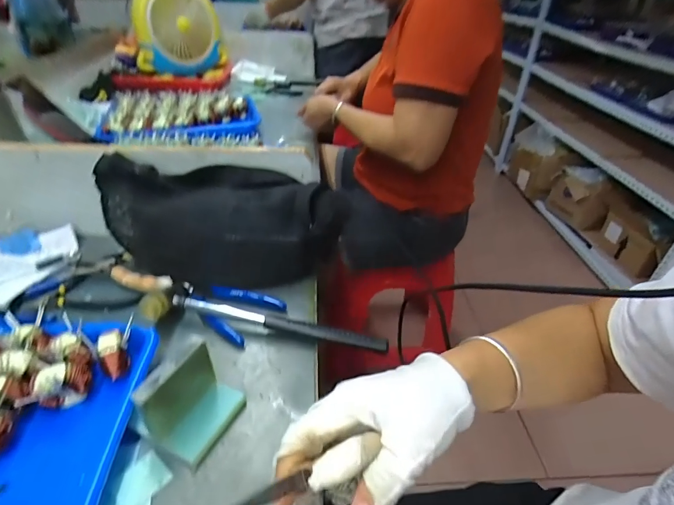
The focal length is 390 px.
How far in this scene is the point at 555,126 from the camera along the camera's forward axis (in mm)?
1880

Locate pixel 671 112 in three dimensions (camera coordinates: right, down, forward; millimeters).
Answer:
(1203, -503, 1390)

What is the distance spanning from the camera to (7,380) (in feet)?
1.024

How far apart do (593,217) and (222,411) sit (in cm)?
193.0

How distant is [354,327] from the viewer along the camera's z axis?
1091 millimetres

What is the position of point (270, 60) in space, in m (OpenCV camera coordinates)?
(-0.350, -1.020, 2.052)

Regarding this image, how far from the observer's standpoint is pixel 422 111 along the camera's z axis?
0.687 m

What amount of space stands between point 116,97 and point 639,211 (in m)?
1.990

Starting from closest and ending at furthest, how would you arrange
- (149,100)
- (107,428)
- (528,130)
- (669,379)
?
(669,379), (107,428), (149,100), (528,130)

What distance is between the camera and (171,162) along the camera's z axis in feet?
1.567

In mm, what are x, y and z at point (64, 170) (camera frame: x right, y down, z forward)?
(-336, -101, 478)

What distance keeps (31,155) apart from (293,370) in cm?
41.7

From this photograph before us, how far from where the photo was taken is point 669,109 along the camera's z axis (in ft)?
4.525

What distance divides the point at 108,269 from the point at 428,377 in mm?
403

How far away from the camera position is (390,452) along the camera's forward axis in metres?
0.218

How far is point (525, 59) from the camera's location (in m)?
2.225

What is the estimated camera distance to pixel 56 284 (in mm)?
443

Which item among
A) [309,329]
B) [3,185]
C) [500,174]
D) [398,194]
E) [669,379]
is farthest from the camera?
[500,174]

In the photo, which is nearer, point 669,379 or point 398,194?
point 669,379

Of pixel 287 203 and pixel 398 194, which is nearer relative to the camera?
pixel 287 203

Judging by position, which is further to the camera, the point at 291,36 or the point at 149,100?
the point at 291,36

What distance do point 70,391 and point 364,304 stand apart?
78.6 centimetres

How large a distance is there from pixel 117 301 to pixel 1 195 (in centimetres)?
23.9
